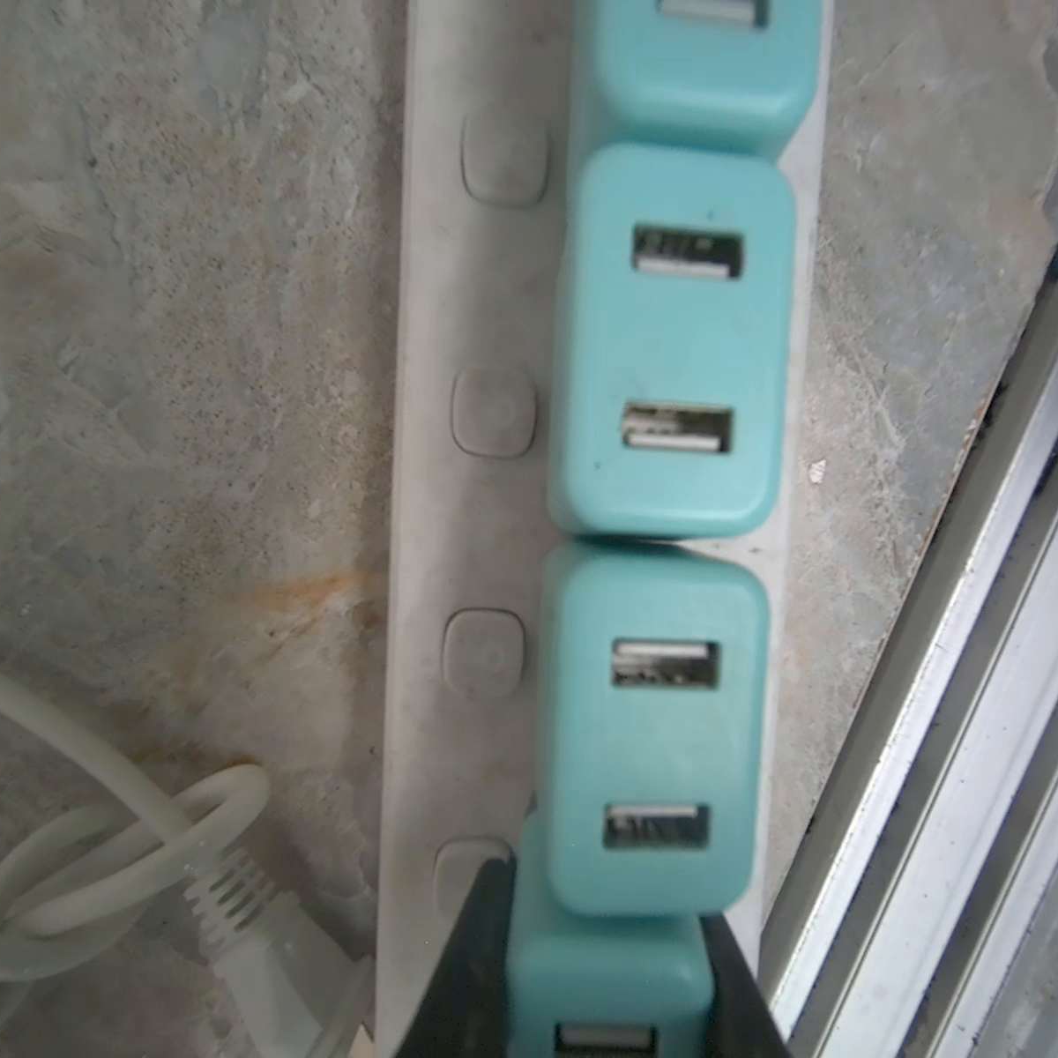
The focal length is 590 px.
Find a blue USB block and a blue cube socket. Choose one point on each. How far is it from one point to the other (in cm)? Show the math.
Blue USB block: at (681, 236), depth ≈ 6.7 cm
Blue cube socket: at (687, 71), depth ≈ 6.3 cm
Difference in the image plane ≈ 1.4 cm
Depth difference = 6.7 - 6.3 = 0.4 cm
Distance = √(difference in the image plane² + depth difference²) = √(1.4² + 0.4²) = 1.5 cm
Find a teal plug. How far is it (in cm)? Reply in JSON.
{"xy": [610, 982], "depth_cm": 6.5}
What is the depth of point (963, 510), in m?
0.151
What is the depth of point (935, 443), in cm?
15.0
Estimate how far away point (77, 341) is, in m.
0.129
